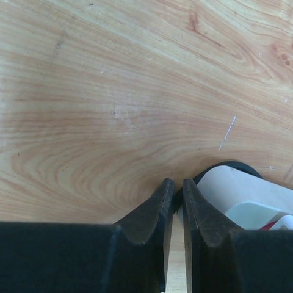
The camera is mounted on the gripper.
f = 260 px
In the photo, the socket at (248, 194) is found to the right of the gripper.
